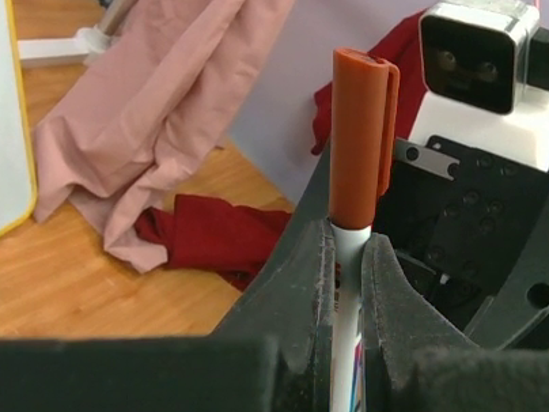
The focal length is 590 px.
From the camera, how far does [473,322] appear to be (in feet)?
0.606

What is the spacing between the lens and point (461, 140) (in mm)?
234

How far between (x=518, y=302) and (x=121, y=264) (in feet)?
1.616

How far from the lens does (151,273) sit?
24.91 inches

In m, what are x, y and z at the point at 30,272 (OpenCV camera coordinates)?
(-0.211, 0.057, 0.550)

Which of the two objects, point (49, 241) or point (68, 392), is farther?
point (49, 241)

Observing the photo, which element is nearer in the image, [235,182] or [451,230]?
[451,230]

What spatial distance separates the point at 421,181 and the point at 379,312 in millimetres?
151

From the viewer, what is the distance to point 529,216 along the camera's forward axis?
0.204 meters

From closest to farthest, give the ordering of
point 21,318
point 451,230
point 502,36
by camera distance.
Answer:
point 502,36 → point 451,230 → point 21,318

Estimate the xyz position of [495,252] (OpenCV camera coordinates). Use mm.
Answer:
(82, 17, 212)

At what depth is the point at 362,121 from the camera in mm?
121

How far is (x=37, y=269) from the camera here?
55.5 cm

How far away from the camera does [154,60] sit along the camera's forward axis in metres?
0.691

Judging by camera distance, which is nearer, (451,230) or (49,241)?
(451,230)

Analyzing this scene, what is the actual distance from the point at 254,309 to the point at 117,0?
0.776m

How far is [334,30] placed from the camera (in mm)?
844

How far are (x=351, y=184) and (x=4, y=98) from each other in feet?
1.467

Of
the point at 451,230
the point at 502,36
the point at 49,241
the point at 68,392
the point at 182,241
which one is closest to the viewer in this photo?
the point at 68,392

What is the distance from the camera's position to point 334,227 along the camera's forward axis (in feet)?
0.442

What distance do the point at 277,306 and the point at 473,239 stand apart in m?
0.146

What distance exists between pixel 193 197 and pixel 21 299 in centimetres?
22.9

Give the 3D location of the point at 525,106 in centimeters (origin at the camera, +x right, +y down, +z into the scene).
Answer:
(10.1, -4.0, 22.3)
